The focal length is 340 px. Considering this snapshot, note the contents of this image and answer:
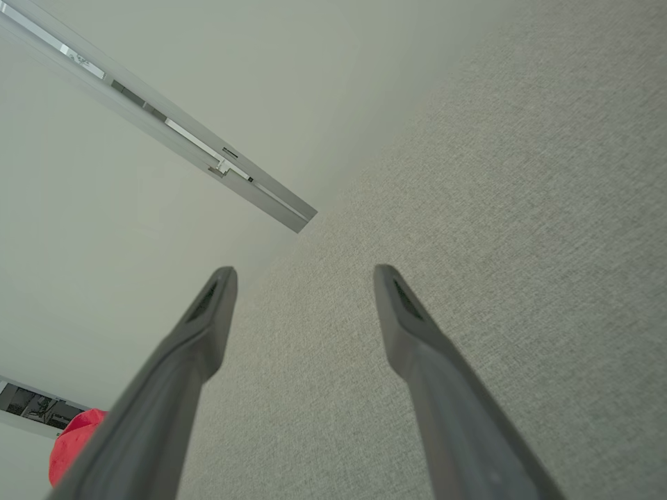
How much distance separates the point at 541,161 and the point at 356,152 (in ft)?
1.782

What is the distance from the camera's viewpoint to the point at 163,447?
58 mm

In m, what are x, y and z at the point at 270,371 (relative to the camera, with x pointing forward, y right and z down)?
(0.335, -0.062, 0.121)

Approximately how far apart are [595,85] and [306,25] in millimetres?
526

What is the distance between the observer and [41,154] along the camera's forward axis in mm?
647

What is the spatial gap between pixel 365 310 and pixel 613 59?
234mm

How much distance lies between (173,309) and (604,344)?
931 mm

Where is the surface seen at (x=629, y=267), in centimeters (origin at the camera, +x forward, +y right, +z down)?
(16.8, 13.3, 0.8)

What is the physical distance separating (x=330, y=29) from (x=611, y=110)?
54.0cm

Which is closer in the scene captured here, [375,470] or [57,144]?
[375,470]

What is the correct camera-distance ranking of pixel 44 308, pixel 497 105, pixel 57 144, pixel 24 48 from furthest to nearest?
pixel 44 308 → pixel 57 144 → pixel 24 48 → pixel 497 105

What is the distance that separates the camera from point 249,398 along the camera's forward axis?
0.337m

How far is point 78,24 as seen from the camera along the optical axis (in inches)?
21.53

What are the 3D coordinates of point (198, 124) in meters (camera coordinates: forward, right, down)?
(0.669, -0.273, -0.255)

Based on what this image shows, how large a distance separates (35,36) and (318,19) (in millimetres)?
509

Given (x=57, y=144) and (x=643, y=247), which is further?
(x=57, y=144)

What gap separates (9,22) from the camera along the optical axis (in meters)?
0.517

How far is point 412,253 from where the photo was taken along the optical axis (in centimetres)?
27.4

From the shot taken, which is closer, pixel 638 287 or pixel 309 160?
pixel 638 287

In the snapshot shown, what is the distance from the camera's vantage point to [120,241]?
77.5cm

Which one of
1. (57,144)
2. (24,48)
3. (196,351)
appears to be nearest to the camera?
(196,351)

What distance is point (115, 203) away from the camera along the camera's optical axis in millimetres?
726

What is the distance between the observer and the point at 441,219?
0.889 feet
